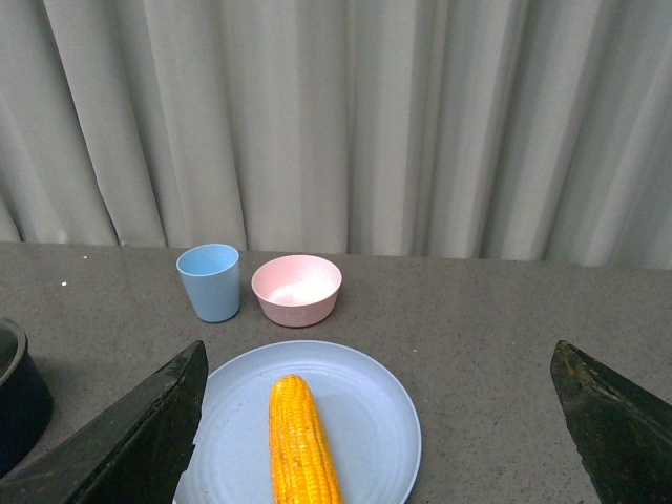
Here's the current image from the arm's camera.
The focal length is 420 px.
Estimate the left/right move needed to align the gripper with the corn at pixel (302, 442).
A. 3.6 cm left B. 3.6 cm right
A. 3.6 cm left
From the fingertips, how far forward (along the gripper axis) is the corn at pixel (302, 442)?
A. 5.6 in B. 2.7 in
A. 5.6 in
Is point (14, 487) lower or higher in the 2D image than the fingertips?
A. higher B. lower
B. lower
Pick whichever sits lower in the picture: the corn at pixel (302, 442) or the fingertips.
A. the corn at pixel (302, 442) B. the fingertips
A. the corn at pixel (302, 442)
